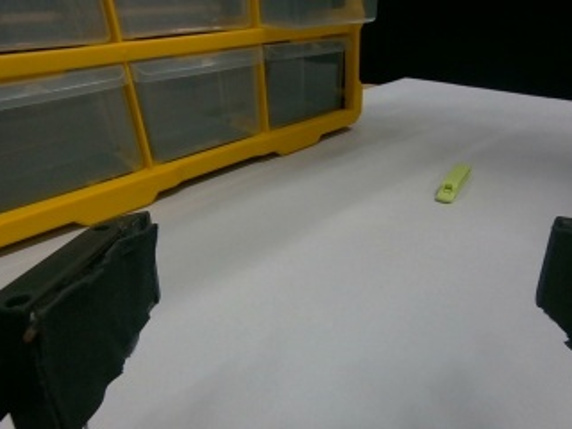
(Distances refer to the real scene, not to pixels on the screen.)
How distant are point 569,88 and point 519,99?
0.632 ft

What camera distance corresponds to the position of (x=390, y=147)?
40.9 cm

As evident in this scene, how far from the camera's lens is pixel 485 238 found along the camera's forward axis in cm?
25.3

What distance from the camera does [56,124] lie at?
274mm

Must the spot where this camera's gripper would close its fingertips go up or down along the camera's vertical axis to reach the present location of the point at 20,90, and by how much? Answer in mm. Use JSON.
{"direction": "up", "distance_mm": 84}

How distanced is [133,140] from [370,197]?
19.4 cm

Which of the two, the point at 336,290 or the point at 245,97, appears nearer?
the point at 336,290

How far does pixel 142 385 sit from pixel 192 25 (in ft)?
0.863

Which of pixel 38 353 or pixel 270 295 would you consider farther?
pixel 270 295

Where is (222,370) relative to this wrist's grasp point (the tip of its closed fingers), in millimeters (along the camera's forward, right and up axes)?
(65, -45, -63)

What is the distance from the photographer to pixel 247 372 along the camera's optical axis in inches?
6.93

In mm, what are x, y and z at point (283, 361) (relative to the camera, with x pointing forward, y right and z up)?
(180, -1, -68)

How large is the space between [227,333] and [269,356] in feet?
0.087

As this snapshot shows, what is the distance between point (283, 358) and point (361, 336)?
0.131 feet

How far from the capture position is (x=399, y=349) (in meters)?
0.180

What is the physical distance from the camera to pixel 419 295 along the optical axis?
0.211 m

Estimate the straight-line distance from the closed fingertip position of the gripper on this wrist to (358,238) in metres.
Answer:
0.154

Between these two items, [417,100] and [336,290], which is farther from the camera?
[417,100]

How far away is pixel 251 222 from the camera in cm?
29.1

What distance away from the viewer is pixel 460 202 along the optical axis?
0.296m

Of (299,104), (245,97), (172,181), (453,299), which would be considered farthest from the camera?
(299,104)

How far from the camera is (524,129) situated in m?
0.433

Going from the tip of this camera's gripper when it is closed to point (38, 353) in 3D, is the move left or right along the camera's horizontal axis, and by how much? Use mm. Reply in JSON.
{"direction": "left", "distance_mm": 54}

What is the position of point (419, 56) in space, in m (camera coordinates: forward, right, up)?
(0.763, 0.269, 0.319)

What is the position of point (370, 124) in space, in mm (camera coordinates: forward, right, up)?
(481, 107, 113)

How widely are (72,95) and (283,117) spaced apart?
7.75 inches

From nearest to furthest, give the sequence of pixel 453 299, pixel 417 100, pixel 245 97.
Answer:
pixel 453 299 → pixel 245 97 → pixel 417 100
